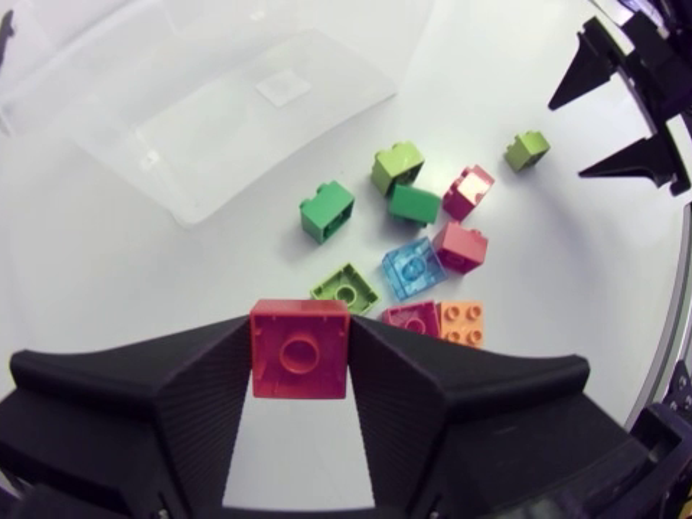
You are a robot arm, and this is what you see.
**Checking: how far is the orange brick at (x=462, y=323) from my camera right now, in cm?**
20.2 cm

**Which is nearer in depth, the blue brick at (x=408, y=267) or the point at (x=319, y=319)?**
the point at (x=319, y=319)

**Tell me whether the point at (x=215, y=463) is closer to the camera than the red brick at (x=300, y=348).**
yep

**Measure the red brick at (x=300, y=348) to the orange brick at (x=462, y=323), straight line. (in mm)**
139 mm

